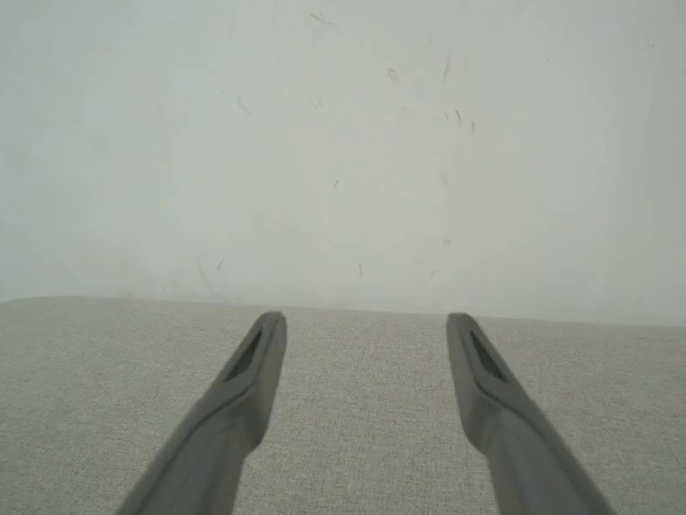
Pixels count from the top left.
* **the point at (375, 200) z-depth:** 56.7 cm
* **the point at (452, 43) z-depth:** 47.2 cm
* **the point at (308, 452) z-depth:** 27.4 cm
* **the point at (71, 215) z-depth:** 70.0 cm
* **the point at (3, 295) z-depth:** 82.0 cm
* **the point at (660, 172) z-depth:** 47.1 cm
